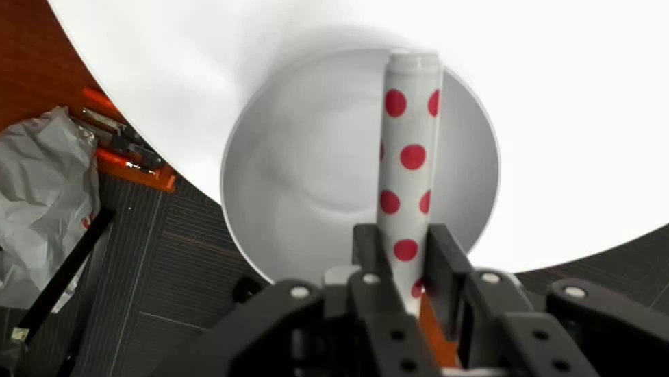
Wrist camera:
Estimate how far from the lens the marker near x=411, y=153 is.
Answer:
about 15.4 cm
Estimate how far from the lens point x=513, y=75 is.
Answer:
about 35.9 cm
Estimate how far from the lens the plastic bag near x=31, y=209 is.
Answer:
about 87.0 cm
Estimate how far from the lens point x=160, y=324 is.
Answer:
about 130.8 cm
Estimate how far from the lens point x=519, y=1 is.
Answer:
about 33.8 cm
